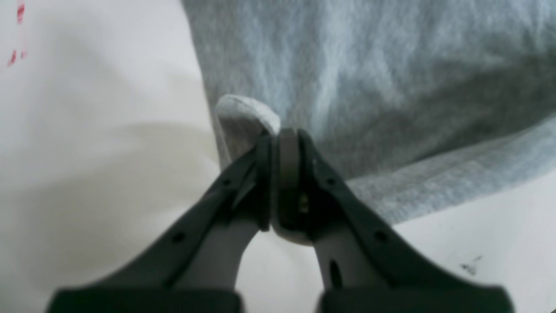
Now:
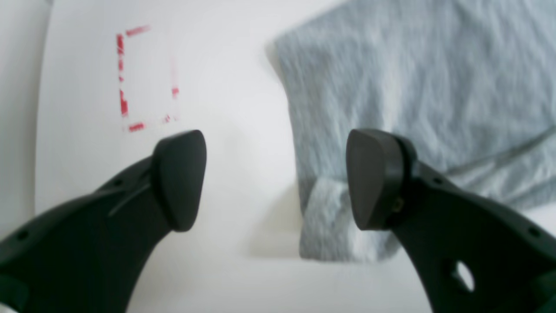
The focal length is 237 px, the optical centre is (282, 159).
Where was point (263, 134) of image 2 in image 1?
[161, 80]
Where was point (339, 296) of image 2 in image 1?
[270, 270]
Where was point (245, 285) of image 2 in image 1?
hidden
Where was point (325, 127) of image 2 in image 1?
[245, 67]
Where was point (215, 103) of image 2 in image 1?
[81, 29]
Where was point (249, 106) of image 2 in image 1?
[134, 34]
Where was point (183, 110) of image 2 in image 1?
[36, 42]
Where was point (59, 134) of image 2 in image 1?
out of view
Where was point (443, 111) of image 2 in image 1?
[404, 41]
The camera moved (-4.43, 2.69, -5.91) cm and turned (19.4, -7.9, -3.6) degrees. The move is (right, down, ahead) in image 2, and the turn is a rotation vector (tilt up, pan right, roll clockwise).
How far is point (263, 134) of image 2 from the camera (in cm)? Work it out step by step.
In image 1: (161, 80)
Lens distortion: small
With the camera's turn undone = (161, 80) rotated by (-19.4, 7.9, 3.6) degrees = (207, 159)
Shift in x = 207 - 263 = -56 px
Pixels from centre = 207 - 282 = -75 px
Depth = (focal length * move right - pixels from centre * move ahead) / shift = (237 * (-4.43) - (-75) * (-5.91)) / (-56) = (-1049.91 - 443.25) / (-56) = -1493.16 / (-56) = 26.7 cm
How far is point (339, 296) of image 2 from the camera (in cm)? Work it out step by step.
In image 1: (270, 270)
Lens distortion: small
With the camera's turn undone = (270, 270) rotated by (-19.4, 7.9, 3.6) degrees = (292, 392)
Shift in y = 392 - 296 = 96 px
Pixels from centre = 392 - 159 = 233 px
Depth = (focal length * move down - pixels from centre * move ahead) / shift = (237 * 2.69 - 233 * (-5.91)) / 96 = (637.53 - (-1377.03)) / 96 = 2014.56 / 96 = 21.0 cm
